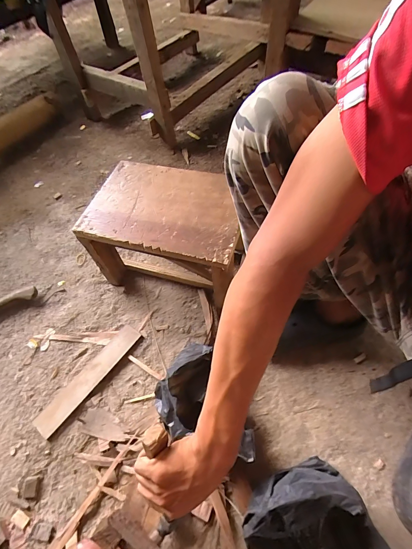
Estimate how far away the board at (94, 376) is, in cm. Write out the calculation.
Edge pixels: (133, 328), (38, 432)
Real size: about 30.8 cm
Apparent size = sqrt((133 - 38)^2 + (432 - 328)^2) = 141 px
Focal length: about 280 px
Distance = focal length * real size / apparent size = 280 * 30.8 / 141 = 61.2 cm
